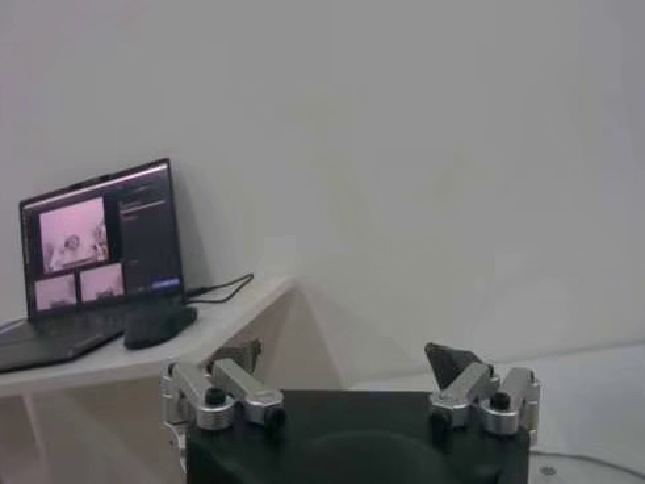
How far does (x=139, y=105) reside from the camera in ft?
2.57

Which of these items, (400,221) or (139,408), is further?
(139,408)

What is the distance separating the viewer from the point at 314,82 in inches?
27.73

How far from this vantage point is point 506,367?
0.68 m

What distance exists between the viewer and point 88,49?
791mm

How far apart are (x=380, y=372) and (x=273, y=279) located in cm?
24.5

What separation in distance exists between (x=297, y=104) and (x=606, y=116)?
0.47 meters

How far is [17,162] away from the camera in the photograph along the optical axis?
86.0cm

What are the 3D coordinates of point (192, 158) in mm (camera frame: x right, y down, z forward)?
(-231, -148, 773)

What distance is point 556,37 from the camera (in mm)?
616

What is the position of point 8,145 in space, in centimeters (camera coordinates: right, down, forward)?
(-62.3, -19.1, 86.0)

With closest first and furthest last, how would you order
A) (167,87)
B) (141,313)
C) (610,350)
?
(141,313)
(610,350)
(167,87)

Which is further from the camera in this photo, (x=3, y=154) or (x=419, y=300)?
(x=3, y=154)

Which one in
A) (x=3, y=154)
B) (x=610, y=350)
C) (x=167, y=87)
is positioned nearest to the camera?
(x=610, y=350)

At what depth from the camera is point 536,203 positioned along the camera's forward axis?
25.68 inches

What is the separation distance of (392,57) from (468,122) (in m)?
0.16

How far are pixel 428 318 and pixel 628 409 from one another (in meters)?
0.29

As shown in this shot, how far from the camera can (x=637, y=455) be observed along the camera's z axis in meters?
0.43

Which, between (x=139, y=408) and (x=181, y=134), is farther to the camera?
(x=139, y=408)

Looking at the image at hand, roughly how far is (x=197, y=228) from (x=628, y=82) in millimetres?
717

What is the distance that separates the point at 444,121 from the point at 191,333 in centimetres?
47.8

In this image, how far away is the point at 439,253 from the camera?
69.6 centimetres

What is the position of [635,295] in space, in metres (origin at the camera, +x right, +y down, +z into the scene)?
(0.472, 0.080, 0.638)
